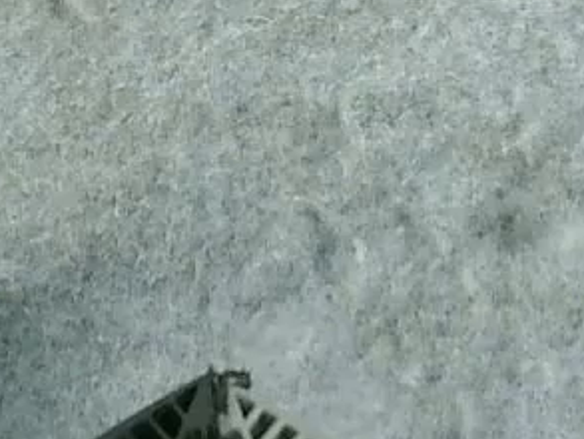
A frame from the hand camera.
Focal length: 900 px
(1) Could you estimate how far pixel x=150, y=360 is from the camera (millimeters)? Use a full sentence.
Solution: Along the camera's viewing axis, pixel x=150, y=360 is 220 mm out.
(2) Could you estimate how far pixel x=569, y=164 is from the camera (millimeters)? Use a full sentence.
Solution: Along the camera's viewing axis, pixel x=569, y=164 is 223 mm out.
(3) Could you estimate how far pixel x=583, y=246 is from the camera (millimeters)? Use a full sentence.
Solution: Along the camera's viewing axis, pixel x=583, y=246 is 216 mm out.
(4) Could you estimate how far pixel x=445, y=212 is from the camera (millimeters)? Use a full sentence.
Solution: Along the camera's viewing axis, pixel x=445, y=212 is 223 mm out.
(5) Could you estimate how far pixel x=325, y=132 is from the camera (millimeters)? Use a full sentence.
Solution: Along the camera's viewing axis, pixel x=325, y=132 is 233 mm out.
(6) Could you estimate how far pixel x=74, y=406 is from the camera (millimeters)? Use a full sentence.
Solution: Along the camera's viewing axis, pixel x=74, y=406 is 218 mm out.
